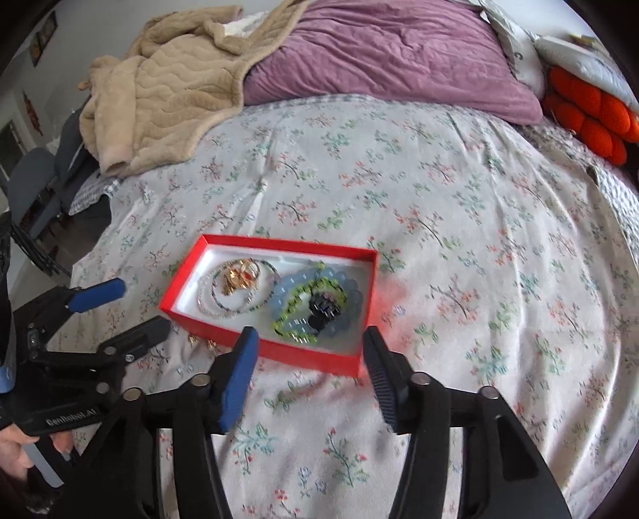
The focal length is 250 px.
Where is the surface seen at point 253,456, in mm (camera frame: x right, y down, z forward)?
(-51, 159, 160)

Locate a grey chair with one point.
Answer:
[32, 188]

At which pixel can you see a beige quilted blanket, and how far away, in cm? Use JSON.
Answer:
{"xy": [168, 96], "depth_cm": 50.9}

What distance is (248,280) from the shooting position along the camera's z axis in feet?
0.717

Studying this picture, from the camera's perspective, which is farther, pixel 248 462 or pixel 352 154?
pixel 352 154

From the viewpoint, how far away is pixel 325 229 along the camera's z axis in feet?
0.935

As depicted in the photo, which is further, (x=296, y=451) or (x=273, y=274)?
(x=273, y=274)

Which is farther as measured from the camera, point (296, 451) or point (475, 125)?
point (475, 125)

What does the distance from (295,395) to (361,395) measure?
55mm

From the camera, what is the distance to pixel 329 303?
0.579 ft

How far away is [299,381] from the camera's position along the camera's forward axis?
19.6 centimetres

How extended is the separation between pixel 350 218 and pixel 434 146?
0.193 meters

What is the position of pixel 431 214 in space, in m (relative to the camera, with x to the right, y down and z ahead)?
(0.142, -0.066, 0.264)

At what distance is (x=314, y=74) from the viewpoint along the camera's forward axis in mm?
460

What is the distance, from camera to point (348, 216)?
0.289 meters

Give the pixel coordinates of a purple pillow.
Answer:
(399, 52)

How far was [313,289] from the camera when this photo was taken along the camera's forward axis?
19.9cm

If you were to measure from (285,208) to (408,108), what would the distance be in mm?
326

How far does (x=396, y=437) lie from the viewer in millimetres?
150

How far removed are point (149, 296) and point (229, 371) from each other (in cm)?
26.9
